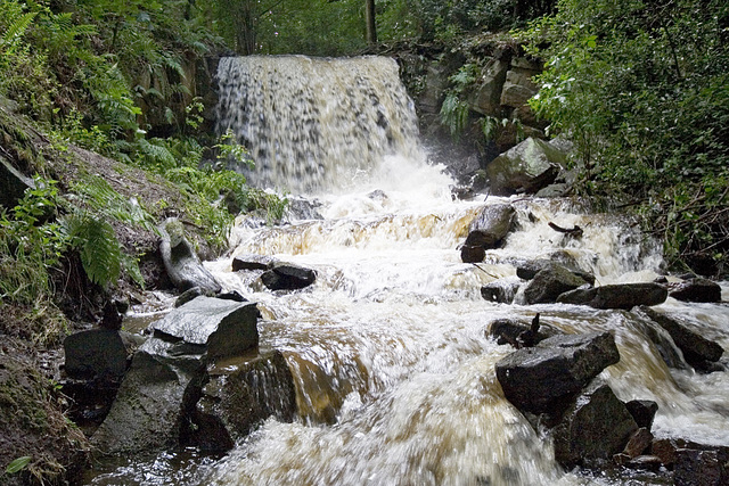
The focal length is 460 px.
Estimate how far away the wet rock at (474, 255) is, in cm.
647.7
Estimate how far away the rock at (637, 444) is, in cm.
262.1
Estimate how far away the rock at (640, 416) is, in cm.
285.2
